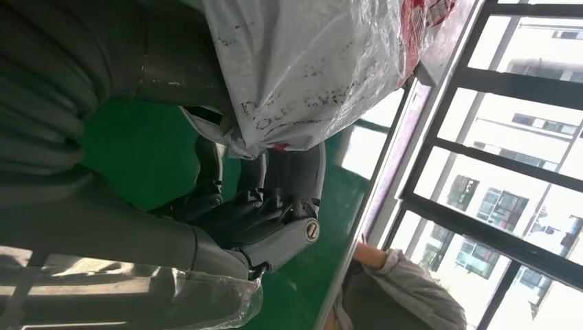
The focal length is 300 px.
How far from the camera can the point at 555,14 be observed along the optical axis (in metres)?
2.51

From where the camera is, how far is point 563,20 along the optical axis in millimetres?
2492

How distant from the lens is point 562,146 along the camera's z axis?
7.713ft

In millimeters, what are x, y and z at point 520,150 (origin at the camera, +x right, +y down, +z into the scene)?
(1976, -154, 2515)

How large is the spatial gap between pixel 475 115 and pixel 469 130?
0.15 meters

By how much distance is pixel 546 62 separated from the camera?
2496 mm

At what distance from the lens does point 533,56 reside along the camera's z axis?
256.4cm

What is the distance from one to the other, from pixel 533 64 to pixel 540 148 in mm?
742

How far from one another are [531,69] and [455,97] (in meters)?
0.61

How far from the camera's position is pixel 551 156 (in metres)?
2.38

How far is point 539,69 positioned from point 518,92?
233 millimetres

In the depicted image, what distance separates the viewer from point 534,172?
95.81 inches

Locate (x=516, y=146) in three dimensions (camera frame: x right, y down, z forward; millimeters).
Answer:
(1958, -197, 2538)

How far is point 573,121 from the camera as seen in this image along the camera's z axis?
91.86 inches

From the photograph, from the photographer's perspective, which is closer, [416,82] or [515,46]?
[416,82]

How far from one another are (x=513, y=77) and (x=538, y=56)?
245 millimetres

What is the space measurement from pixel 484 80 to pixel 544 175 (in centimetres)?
98.4

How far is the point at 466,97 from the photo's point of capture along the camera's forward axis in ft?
9.32

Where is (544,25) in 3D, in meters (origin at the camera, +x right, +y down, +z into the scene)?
(2.213, -1.250, 2.562)
